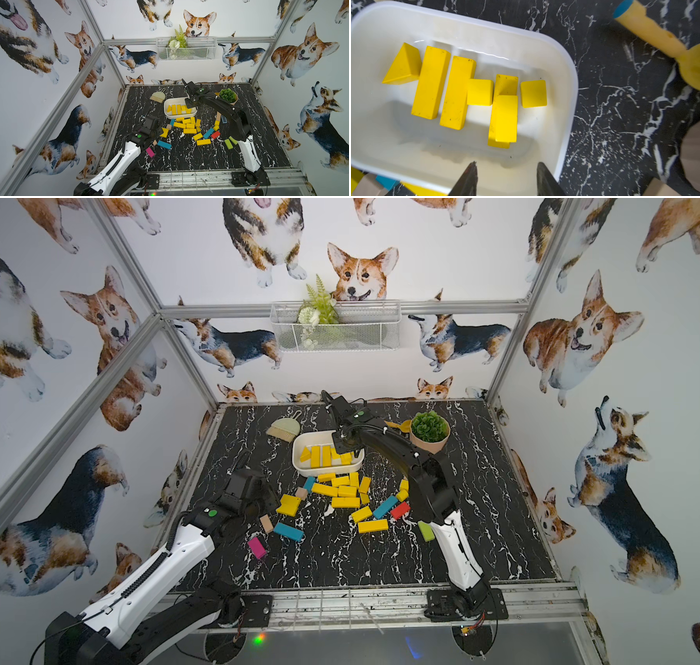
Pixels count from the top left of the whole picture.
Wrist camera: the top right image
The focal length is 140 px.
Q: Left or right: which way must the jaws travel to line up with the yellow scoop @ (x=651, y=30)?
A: Looks like right.
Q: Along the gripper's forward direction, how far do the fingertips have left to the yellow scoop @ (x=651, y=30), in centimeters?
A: Approximately 12.9 centimeters.
